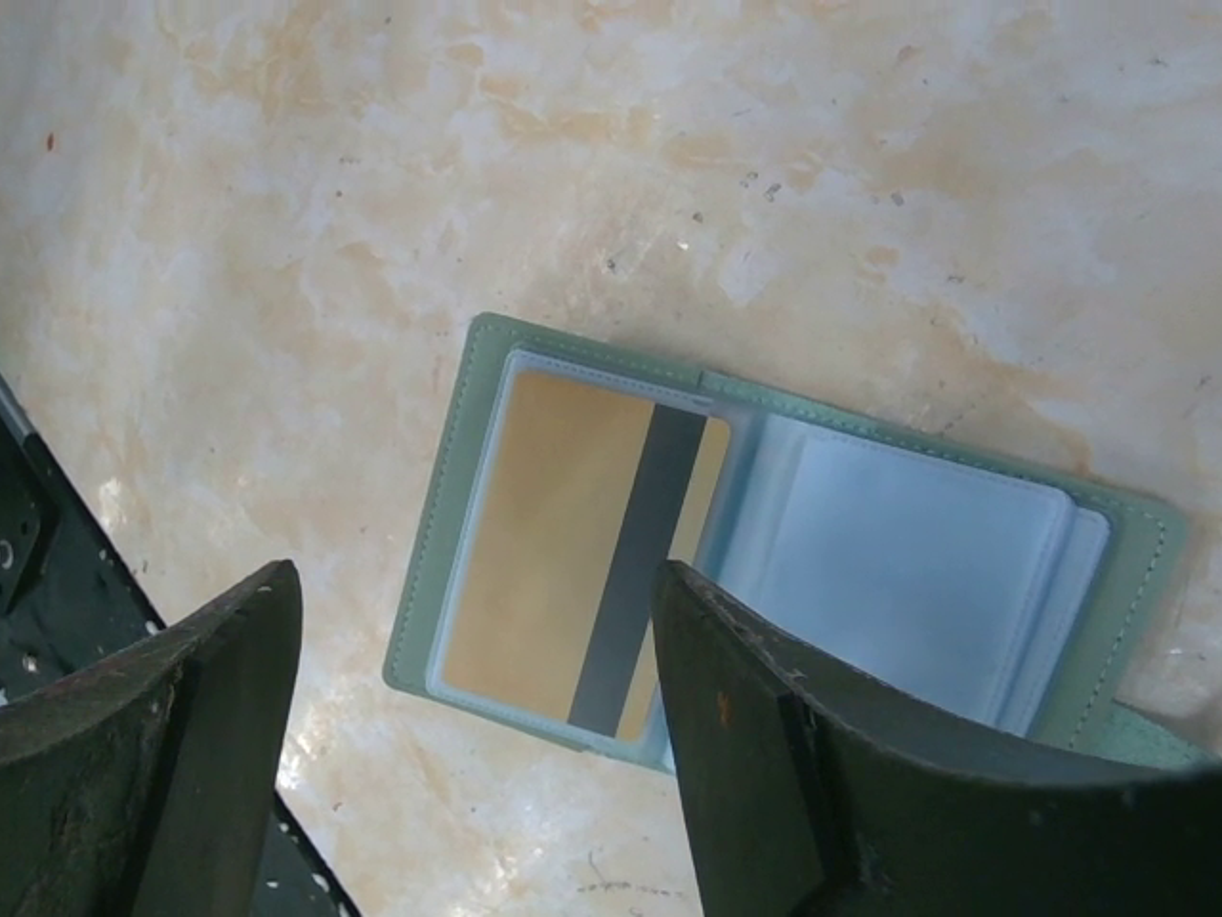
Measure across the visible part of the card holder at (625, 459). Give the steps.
Physical size ≈ 15.4 cm
Edges: (427, 503), (1113, 680)
Size in pixels = sqrt((1113 - 427)^2 + (680 - 503)^2) = 708 px
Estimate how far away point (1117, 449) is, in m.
0.16
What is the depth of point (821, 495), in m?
0.18
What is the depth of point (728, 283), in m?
0.21
